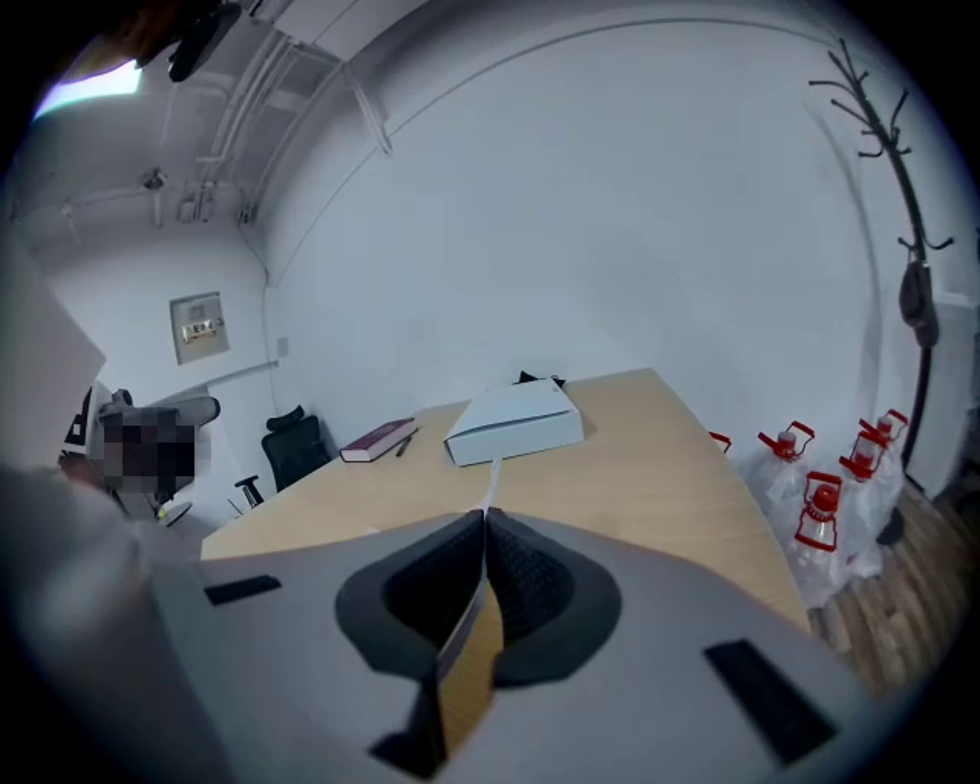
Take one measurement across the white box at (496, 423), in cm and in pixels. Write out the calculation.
Real size ≈ 23.4 cm
Edges: (447, 434), (576, 408)
Apparent size = √((576 - 447)² + (434 - 408)²) = 132 px
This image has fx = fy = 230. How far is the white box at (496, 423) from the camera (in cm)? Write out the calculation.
Depth = focal length · real size / apparent size = 230 · 23.4 / 132 = 40.8 cm
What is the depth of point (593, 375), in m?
0.745
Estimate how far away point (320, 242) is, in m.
1.094
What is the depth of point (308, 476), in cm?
61.0
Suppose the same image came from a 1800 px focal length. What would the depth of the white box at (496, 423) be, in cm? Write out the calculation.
Depth = focal length · real size / apparent size = 1800 · 23.4 / 132 = 319.1 cm
